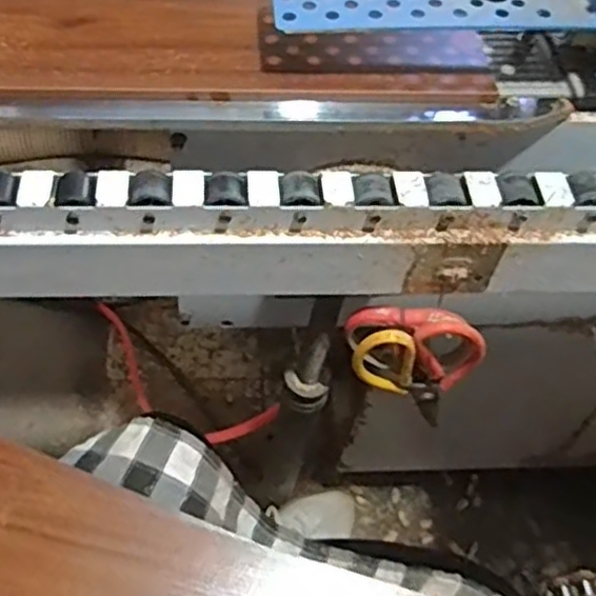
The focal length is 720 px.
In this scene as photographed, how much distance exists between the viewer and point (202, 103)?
51.0cm

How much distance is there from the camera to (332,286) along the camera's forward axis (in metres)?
0.54

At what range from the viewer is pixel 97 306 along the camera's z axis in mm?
1471

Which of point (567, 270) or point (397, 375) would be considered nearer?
point (567, 270)

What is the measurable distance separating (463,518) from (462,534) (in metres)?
0.03

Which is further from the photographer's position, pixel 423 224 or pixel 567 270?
pixel 567 270

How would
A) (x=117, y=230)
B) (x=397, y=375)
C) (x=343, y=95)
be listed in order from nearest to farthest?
1. (x=117, y=230)
2. (x=343, y=95)
3. (x=397, y=375)

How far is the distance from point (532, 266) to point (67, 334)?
111.5 centimetres

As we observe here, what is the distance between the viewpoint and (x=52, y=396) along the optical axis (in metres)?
1.42

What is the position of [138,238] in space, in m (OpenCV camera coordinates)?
(-0.109, -0.041, 0.483)

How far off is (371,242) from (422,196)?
0.156ft

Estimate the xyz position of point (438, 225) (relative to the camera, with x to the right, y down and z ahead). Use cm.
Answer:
(9.5, -5.1, 49.8)

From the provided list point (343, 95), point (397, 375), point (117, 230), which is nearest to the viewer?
point (117, 230)

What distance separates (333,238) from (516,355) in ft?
1.64

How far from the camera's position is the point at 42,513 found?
477 mm

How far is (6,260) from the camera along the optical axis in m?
0.49

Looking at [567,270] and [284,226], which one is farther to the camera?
[567,270]

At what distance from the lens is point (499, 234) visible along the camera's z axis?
508mm

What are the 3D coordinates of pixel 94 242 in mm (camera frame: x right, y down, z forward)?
(-138, -38, 479)

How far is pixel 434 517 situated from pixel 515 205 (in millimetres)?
978

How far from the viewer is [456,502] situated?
1.37 meters

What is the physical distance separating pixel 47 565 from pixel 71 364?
3.345ft

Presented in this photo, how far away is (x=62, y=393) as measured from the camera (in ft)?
4.66
